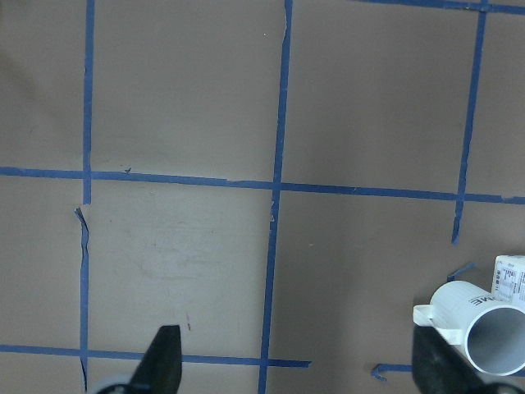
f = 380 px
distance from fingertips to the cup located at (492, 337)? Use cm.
43 cm

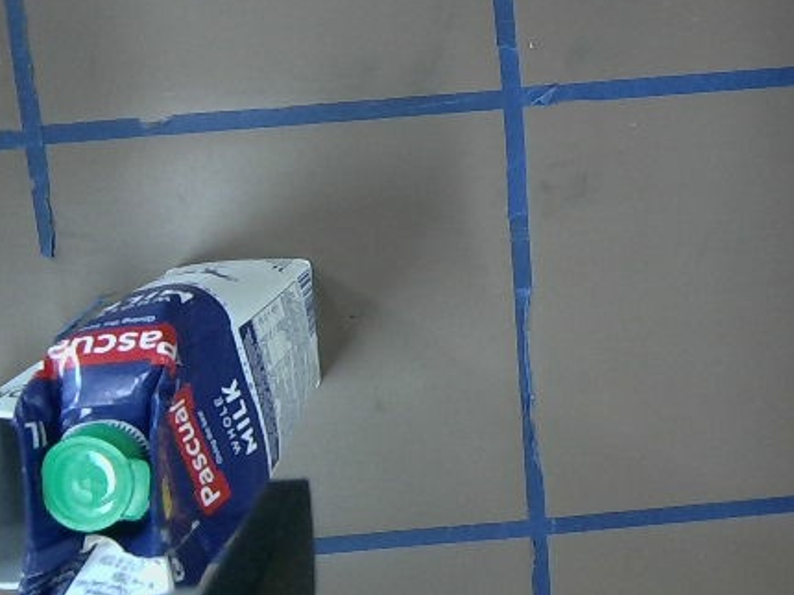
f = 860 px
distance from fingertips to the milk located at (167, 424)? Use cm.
17 cm

